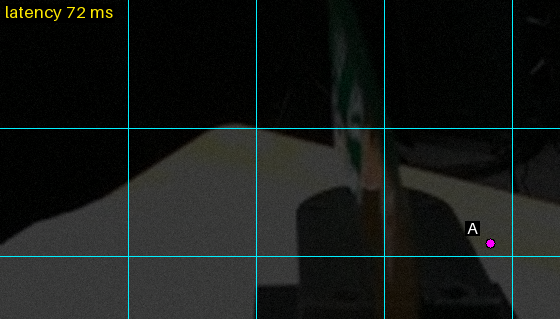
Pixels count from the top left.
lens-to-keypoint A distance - 0.37 m
